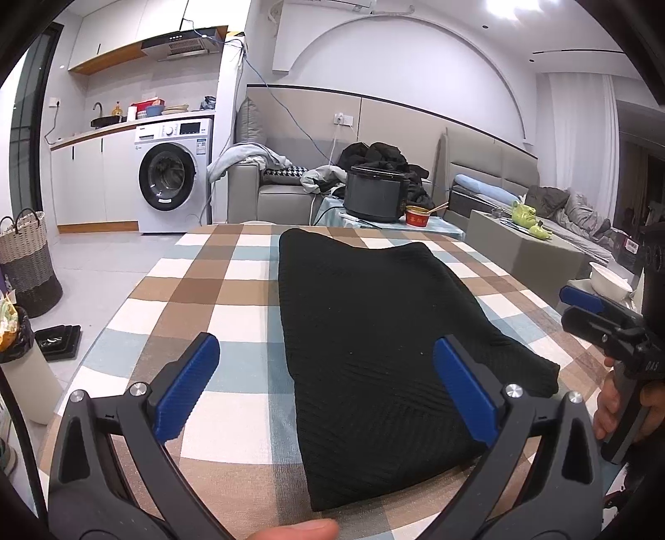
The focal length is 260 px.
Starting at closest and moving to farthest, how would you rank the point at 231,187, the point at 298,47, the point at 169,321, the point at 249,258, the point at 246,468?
the point at 246,468
the point at 169,321
the point at 249,258
the point at 231,187
the point at 298,47

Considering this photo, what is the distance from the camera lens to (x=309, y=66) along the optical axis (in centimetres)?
219.2

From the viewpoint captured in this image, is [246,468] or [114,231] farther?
[114,231]

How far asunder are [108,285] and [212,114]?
142.3 cm

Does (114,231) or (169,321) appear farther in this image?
(114,231)

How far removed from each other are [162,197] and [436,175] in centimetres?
305.6

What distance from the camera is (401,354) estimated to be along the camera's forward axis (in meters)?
0.25

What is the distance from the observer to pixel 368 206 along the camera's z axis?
1.16 metres

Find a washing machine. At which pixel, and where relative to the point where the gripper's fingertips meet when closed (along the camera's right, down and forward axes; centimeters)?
(173, 175), offset (-121.0, -75.4, 160.4)

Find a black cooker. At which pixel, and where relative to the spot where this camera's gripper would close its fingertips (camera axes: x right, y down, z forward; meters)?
[374,197], offset (0.234, -0.340, 1.012)

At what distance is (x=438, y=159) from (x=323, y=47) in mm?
1957

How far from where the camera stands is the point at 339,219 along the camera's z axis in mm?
1248

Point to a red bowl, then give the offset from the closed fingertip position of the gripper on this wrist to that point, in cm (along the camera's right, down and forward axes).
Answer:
(418, 216), offset (47.3, -27.4, 108.4)

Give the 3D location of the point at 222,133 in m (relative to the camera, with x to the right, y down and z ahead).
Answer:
(-0.769, -0.997, 1.680)

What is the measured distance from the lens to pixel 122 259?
147.1cm

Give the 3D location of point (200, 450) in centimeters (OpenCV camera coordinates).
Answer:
(-9.5, 14.4, 14.5)

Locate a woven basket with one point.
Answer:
(27, 262)

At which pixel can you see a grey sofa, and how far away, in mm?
[279,195], 1676 mm

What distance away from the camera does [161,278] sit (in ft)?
1.20

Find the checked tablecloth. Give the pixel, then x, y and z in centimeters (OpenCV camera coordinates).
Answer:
(216, 291), at (-15.6, 3.9, 35.3)

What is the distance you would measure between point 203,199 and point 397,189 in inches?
58.28

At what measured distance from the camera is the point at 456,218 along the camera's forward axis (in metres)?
2.61

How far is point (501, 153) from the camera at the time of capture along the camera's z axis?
2.96 m
